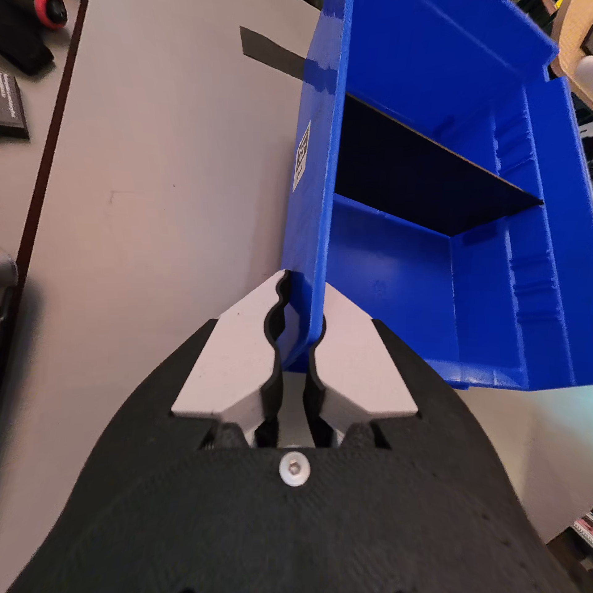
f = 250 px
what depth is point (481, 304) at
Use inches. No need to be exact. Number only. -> 9
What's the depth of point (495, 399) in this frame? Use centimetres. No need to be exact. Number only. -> 31
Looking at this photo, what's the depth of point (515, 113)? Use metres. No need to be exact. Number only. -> 0.22
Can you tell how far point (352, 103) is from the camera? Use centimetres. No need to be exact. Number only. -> 14
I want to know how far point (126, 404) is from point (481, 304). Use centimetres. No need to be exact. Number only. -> 26
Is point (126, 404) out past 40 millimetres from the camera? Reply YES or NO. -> YES
